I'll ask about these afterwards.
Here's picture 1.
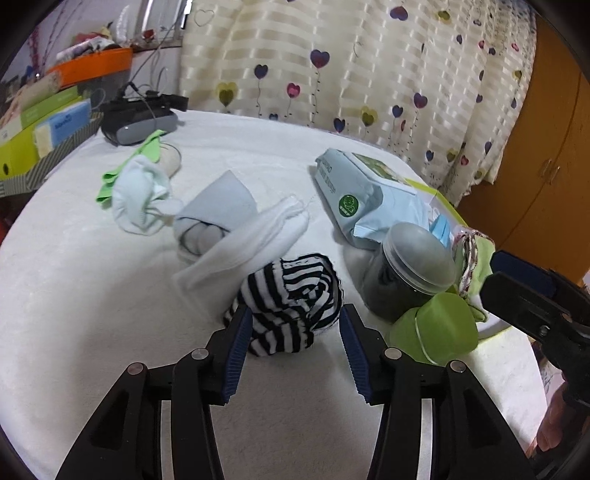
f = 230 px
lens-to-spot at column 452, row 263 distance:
158 mm.
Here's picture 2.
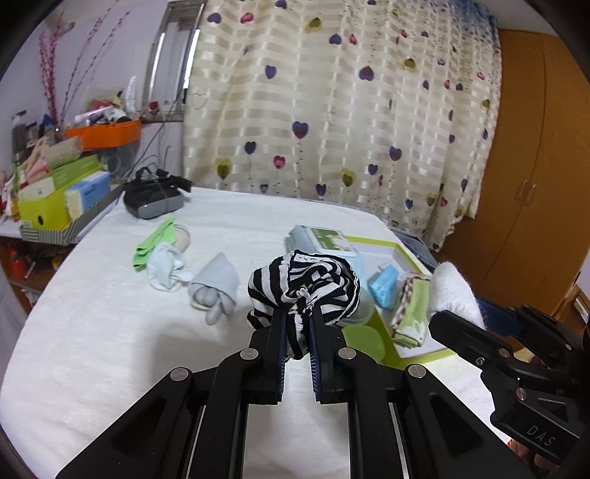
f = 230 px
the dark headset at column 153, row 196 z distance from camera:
406 mm.
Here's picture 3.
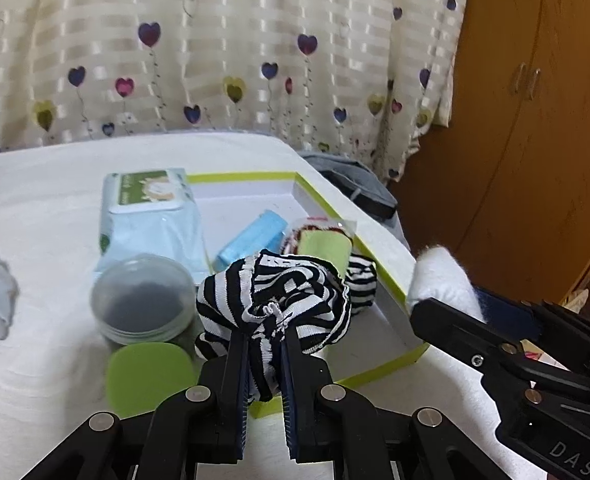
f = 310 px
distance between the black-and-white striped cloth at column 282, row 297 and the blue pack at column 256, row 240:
158 mm.
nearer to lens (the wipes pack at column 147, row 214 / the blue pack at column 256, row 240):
The wipes pack.
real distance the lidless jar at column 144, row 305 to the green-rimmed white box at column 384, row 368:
170 mm.
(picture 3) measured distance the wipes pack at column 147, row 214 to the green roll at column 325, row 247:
143 mm.
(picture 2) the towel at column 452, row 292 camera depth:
106 mm.
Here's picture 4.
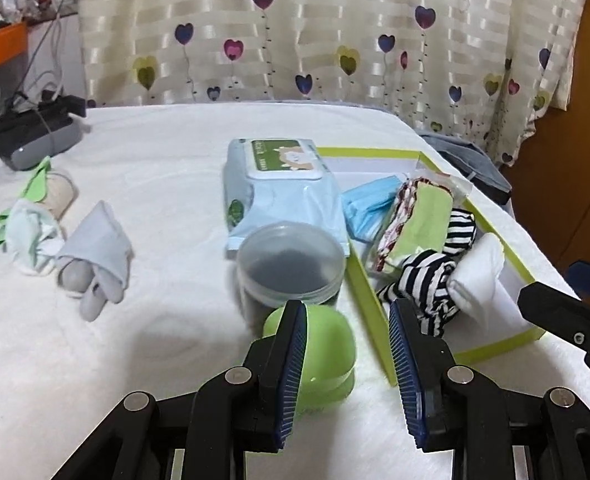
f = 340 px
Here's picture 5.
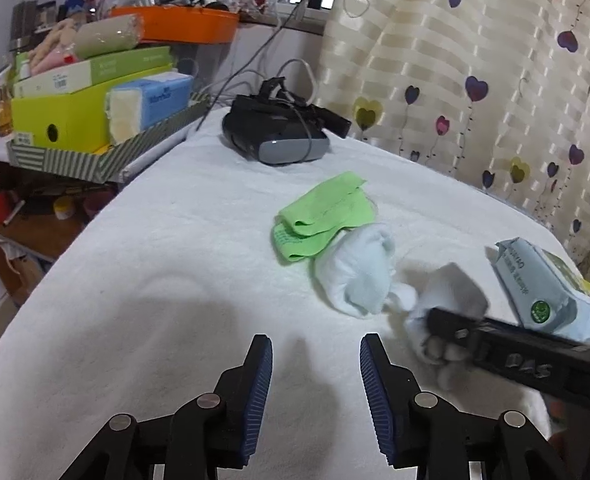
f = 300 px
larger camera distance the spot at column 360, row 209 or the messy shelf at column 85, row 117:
The messy shelf at column 85, row 117.
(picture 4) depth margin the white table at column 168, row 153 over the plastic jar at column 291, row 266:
210 mm.
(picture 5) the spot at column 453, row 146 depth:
673 mm.
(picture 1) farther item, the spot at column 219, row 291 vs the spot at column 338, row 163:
The spot at column 338, row 163.
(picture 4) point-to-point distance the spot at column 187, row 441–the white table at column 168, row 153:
420 mm.
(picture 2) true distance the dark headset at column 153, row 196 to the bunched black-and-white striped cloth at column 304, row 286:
440 mm.
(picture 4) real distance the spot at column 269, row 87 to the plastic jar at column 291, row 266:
677 mm.
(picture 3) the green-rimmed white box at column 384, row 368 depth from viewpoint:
210 mm.
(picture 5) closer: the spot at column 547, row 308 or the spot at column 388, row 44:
The spot at column 547, row 308.
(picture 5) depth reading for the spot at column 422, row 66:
537 mm.
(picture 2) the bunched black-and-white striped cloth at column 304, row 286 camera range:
117 mm.
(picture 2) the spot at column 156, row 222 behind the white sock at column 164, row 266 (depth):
152 mm.
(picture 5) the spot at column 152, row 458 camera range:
59 mm.
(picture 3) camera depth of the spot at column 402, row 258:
365 mm.
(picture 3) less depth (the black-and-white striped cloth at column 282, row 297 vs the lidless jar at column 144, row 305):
The black-and-white striped cloth.
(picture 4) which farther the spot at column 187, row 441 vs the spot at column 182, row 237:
The spot at column 182, row 237.
